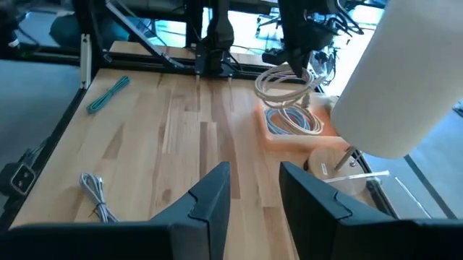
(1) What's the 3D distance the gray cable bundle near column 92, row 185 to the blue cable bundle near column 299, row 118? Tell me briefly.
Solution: roughly 54.6 centimetres
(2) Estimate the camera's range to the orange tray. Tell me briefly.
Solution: 59.1 centimetres from the camera.
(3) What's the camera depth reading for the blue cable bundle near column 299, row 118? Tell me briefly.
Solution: Roughly 69.3 centimetres from the viewpoint.
